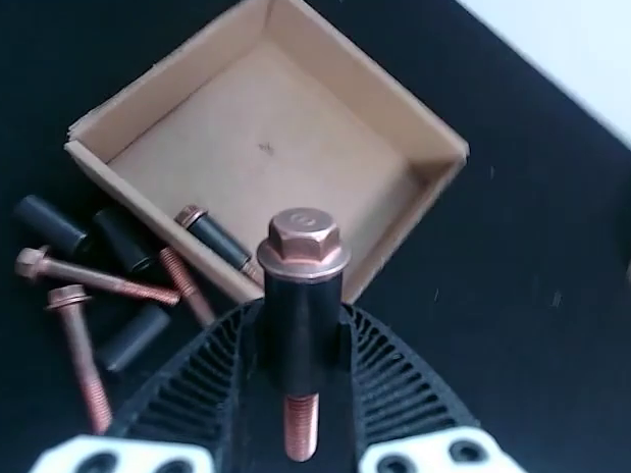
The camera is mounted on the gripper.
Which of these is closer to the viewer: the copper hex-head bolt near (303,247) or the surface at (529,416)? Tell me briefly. The copper hex-head bolt near (303,247), it seems.
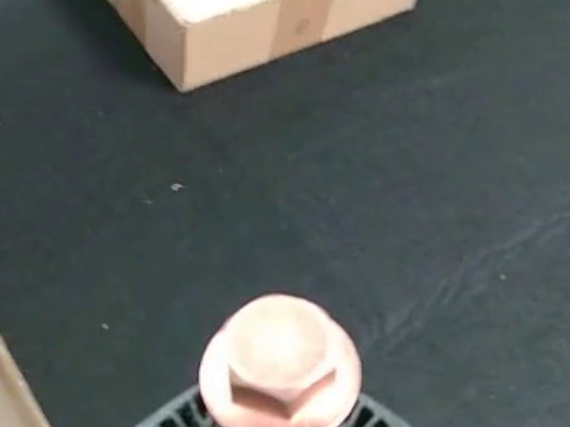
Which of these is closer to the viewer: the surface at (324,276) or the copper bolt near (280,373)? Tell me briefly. The copper bolt near (280,373), it seems.
